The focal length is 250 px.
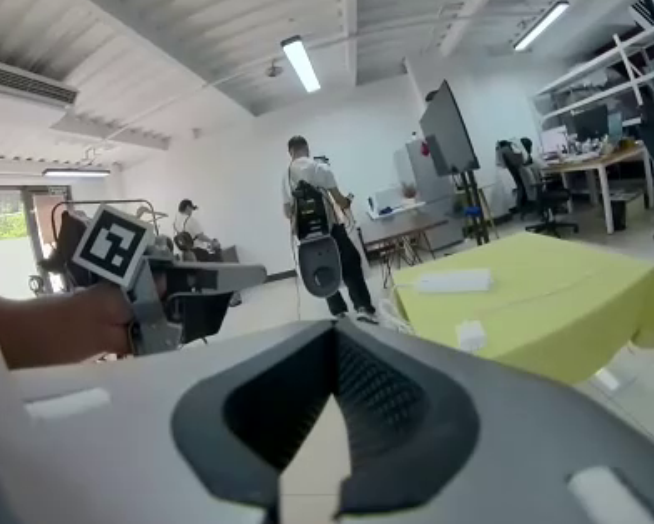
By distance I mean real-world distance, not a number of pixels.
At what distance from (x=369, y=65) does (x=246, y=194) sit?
109.86 inches

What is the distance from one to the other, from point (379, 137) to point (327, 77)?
1.183 m

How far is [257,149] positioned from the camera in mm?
3606

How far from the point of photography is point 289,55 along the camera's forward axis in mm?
1732

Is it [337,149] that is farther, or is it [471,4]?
[337,149]

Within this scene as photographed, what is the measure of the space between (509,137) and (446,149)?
2176 mm

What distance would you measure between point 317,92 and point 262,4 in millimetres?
2010

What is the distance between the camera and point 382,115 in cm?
322.9

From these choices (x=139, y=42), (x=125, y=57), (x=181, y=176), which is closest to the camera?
(x=139, y=42)

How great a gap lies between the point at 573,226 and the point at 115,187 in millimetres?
7046

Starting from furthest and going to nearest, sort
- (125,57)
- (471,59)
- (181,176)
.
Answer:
(181,176)
(471,59)
(125,57)

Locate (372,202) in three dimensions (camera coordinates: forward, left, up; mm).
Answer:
(3156, -597, 755)

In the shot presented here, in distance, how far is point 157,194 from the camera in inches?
157.64

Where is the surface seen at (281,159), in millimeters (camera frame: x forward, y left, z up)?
(3600, 725, 1549)

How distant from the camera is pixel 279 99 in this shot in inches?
130.72

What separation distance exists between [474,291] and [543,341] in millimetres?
258

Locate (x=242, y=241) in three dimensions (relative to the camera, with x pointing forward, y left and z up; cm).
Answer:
(402.4, 137.3, 30.7)

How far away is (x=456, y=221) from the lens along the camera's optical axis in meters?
3.089

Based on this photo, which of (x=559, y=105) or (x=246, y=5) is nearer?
(x=246, y=5)

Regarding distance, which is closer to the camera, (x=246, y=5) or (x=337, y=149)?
(x=246, y=5)

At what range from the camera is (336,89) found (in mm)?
3209

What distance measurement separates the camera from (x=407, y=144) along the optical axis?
9.152ft

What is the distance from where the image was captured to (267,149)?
3.586 m
